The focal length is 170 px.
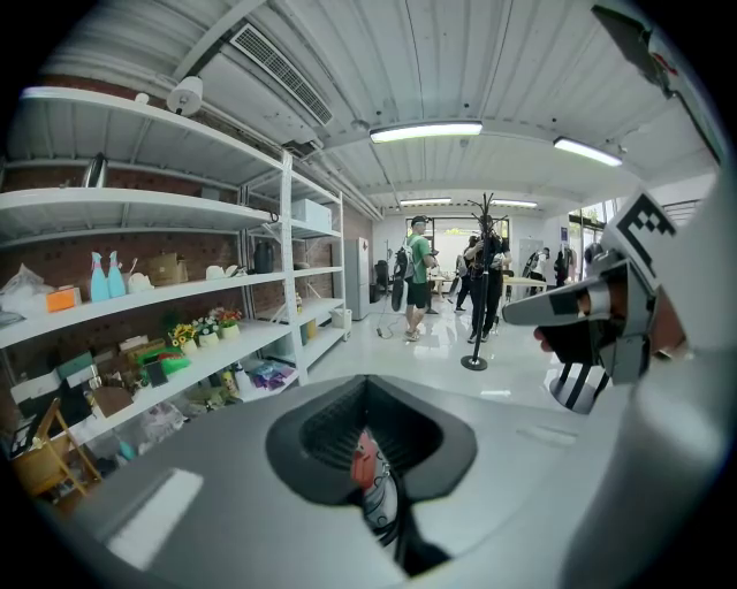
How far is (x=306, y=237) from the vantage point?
202.3cm

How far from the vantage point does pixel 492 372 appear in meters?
1.389

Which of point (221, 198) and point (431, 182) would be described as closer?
point (221, 198)

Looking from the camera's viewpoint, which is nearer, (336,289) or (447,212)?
(336,289)

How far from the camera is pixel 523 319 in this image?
133mm

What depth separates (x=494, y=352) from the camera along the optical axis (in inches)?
67.97

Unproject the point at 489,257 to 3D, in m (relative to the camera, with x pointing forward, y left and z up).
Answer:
(1.387, -1.119, 0.364)

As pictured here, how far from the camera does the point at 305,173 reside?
2.157 meters

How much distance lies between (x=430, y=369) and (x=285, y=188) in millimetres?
1980

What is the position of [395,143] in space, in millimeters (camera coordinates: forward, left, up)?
(2001, -396, 2204)

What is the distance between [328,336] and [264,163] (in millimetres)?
1773

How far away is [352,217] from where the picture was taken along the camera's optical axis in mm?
3941

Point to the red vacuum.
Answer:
[364, 460]

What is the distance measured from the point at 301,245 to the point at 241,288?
1.037 meters

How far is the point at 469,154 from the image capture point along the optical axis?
2.071 metres

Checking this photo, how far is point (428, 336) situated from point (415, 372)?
885mm

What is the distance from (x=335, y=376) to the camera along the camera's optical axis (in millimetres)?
1505

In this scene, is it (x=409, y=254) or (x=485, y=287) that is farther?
(x=409, y=254)
